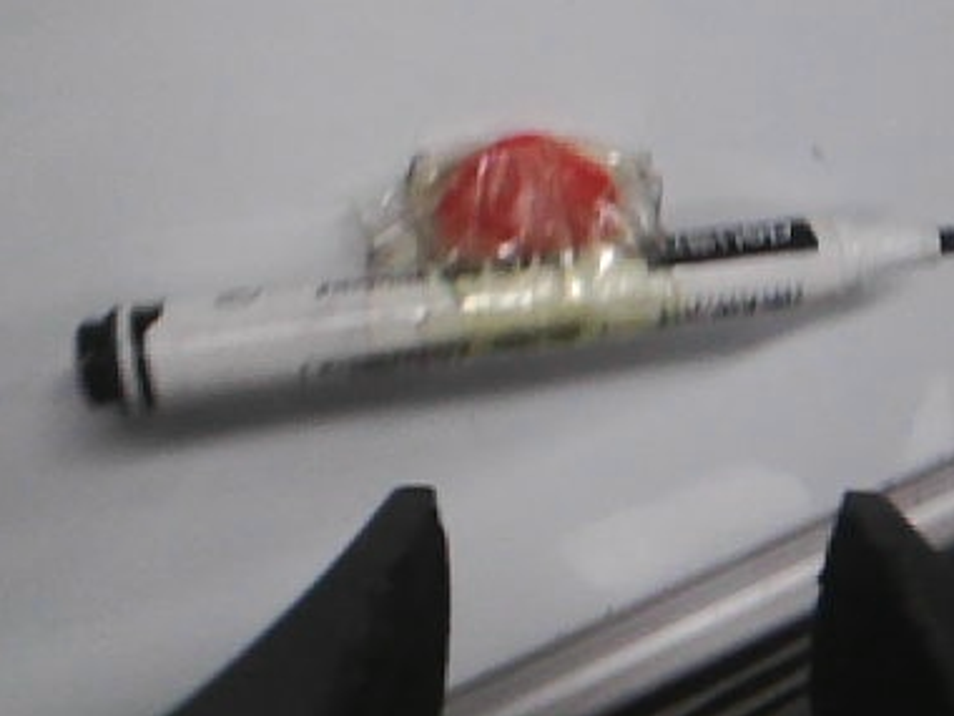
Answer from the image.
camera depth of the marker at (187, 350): 17 cm
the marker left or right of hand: Left
